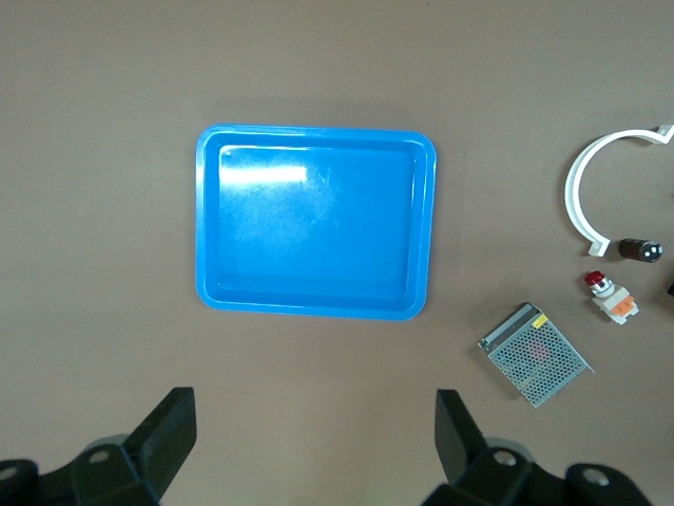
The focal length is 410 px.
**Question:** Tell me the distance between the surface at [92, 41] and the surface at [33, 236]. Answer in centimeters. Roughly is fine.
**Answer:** 30 centimetres.

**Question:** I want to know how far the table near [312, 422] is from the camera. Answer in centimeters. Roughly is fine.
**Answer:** 64 centimetres.

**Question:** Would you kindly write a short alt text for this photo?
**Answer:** A robot gripper's view of a flat surface with a rectangular tray and several small parts to its right.

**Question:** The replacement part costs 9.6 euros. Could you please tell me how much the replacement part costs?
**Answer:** 9.6 euros

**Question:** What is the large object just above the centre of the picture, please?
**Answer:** A blue tray

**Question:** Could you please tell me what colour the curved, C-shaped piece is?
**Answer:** The curved piece is white.

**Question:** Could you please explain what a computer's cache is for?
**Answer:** A cache keeps frequently used data close at hand so that it can be accessed more quickly.

